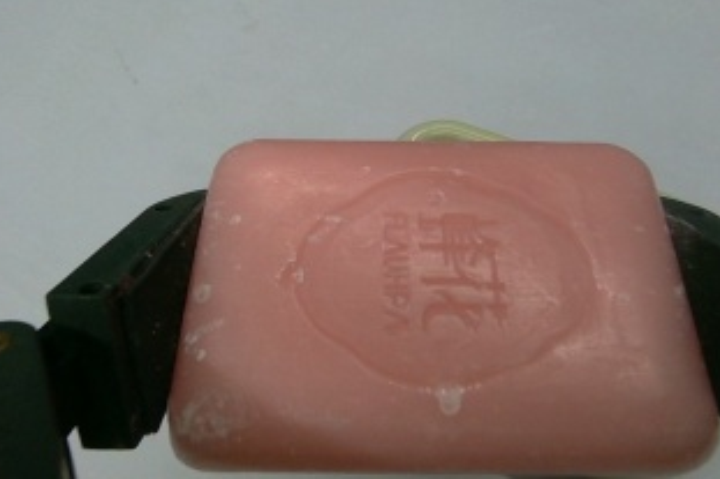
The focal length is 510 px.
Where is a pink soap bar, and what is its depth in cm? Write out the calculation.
Location: (438, 322)
Edges: (186, 307), (688, 307)
Size in the image = 688 − 186 = 502 px
Real size ≈ 7.2 cm
Distance = focal length × real size / size in the image = 510 × 7.2 / 502 = 7.3 cm
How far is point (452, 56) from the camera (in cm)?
25.9
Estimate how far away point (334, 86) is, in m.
0.257
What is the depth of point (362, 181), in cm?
7.9
